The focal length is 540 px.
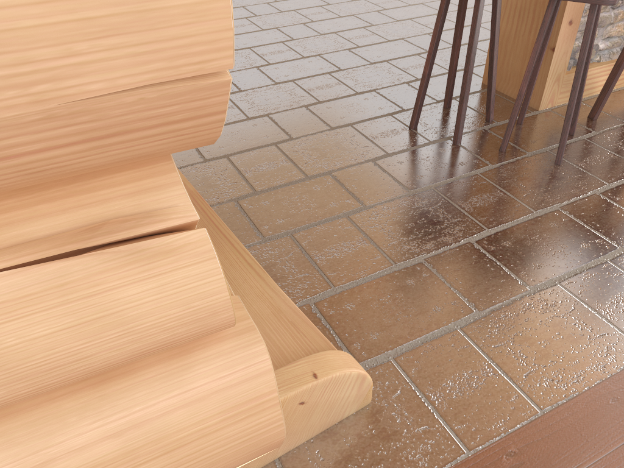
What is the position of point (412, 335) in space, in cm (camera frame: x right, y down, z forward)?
(37, 38, 200)

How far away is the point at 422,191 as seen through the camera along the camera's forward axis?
2768 millimetres

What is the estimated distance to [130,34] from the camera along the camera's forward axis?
47 centimetres

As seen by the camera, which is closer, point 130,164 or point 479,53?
point 130,164

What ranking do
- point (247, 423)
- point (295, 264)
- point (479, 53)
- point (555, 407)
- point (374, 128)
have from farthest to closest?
point (479, 53) > point (374, 128) > point (295, 264) > point (555, 407) > point (247, 423)

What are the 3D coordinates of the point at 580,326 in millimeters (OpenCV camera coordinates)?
(1005, 346, 2023)

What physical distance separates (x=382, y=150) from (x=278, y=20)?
2.65m

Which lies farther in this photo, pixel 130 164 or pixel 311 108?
pixel 311 108

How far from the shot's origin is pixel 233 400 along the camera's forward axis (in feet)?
2.76

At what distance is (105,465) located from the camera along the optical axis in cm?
78

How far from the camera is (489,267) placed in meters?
2.29

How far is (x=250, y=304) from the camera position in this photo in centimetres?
186

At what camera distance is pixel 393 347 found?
1.95 m

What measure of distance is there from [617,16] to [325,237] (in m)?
2.55

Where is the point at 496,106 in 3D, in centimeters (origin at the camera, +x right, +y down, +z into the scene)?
(122, -84, 356)

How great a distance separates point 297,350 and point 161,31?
1.33 m

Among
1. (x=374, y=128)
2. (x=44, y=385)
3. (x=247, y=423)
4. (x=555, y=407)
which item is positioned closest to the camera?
(x=44, y=385)

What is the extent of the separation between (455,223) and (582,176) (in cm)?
87

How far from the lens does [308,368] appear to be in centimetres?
156

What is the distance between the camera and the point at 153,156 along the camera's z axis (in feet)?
2.17

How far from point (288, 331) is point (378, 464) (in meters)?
0.48

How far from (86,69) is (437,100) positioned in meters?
3.42

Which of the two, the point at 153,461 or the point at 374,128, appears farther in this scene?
the point at 374,128
